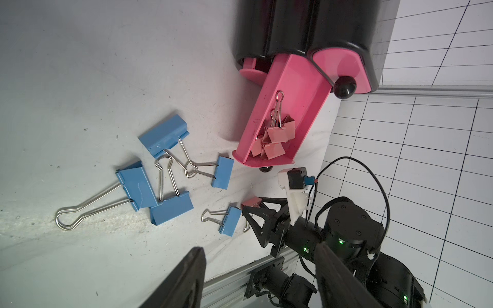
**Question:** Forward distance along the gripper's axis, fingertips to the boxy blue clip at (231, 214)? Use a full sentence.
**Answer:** Along the gripper's pointing direction, the boxy blue clip at (231, 214) lies ahead of the fingertips by 19.7 centimeters.

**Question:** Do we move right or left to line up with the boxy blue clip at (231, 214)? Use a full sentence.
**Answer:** Relative to the gripper, the boxy blue clip at (231, 214) is on the left.

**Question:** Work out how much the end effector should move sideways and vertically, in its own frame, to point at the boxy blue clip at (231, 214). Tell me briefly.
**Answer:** You'd move 4.3 centimeters to the left and 17.0 centimeters down.

